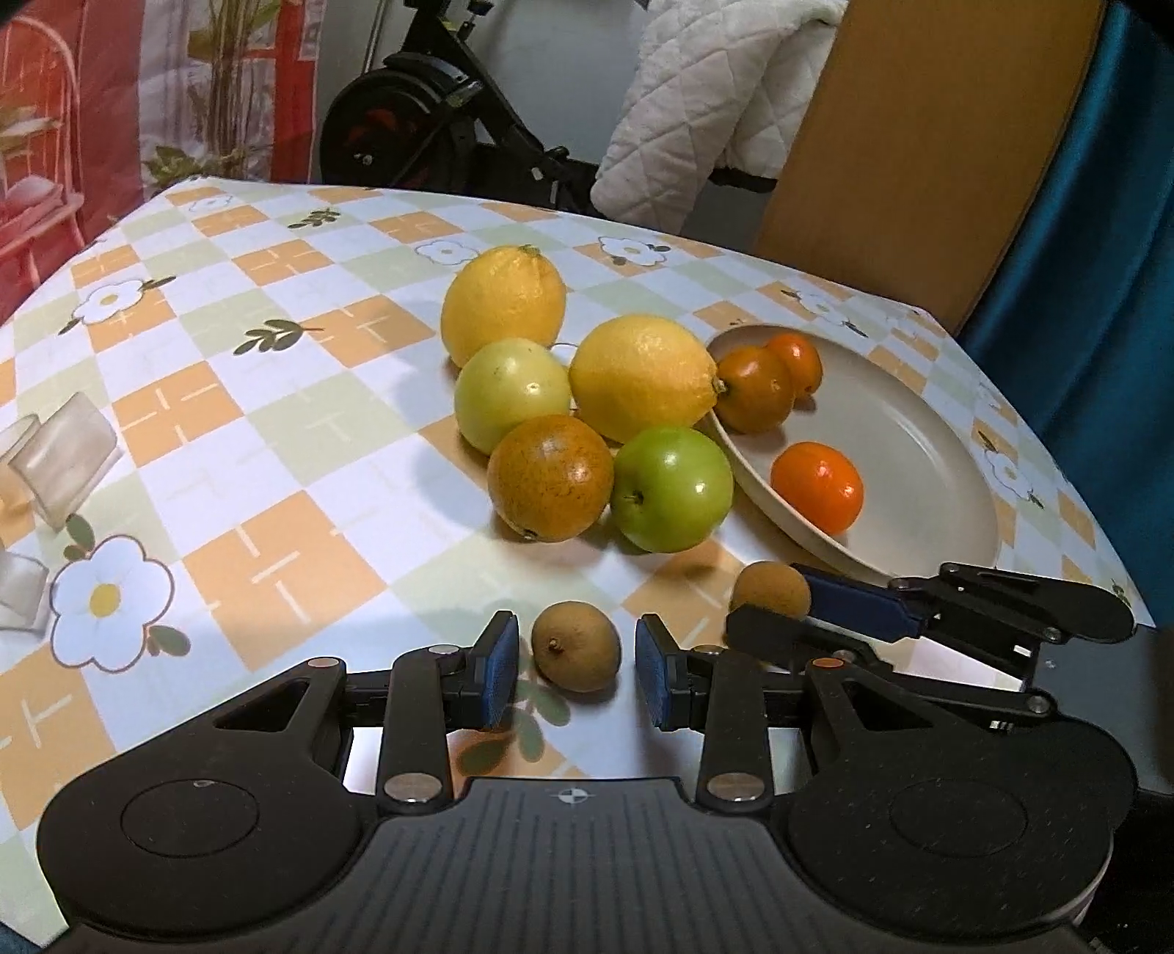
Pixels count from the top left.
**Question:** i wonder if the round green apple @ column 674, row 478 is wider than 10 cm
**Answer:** Nope.

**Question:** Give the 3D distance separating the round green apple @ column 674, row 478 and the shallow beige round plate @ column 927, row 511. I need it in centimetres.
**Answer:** ~18.1 cm.

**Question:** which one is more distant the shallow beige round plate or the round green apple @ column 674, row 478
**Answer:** The shallow beige round plate.

